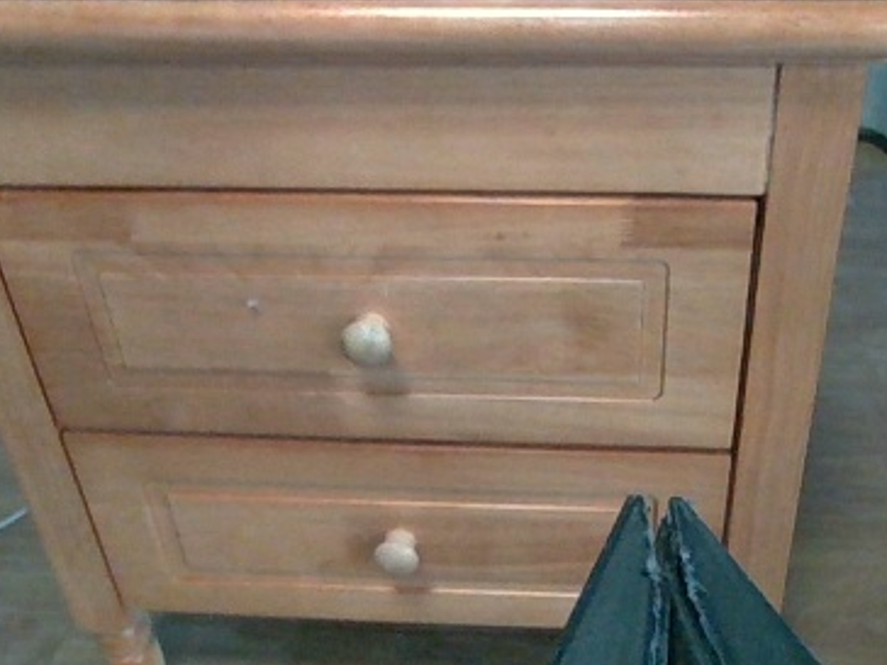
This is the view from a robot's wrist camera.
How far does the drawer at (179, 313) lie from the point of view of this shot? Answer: ~489 millimetres
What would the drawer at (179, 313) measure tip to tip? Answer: ~368 millimetres
